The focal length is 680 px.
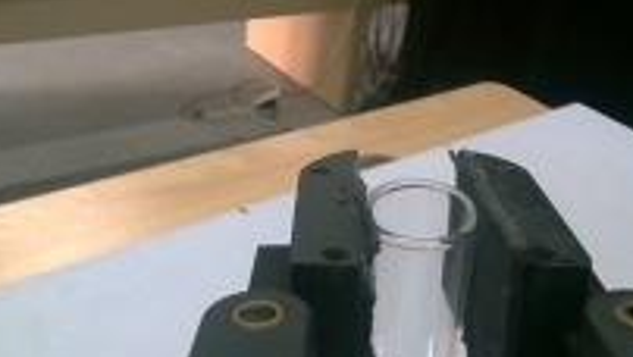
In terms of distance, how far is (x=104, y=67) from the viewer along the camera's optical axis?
2204 millimetres

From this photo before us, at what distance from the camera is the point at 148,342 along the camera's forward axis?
1.140 feet

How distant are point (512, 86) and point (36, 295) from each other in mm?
1348

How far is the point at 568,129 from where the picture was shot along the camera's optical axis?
24.47 inches

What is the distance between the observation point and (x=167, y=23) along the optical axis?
1.695m

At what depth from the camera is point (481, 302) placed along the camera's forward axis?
0.087 meters

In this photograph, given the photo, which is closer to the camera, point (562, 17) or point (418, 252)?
point (418, 252)

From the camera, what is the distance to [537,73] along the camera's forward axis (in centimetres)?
148.1

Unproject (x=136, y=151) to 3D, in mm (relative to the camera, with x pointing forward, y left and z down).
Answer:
(1789, 466, -68)

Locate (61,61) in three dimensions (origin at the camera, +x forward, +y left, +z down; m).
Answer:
(2.211, 0.814, -0.374)

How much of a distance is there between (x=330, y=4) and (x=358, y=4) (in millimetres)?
80

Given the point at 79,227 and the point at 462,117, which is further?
the point at 462,117

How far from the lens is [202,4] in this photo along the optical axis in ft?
5.654

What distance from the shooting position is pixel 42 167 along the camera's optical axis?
1.677 m

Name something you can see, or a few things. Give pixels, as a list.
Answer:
- clear glass test tube (405, 355)

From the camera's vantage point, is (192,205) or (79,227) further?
(192,205)

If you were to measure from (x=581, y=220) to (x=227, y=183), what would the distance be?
26.5 centimetres

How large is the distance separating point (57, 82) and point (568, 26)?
1.469 m
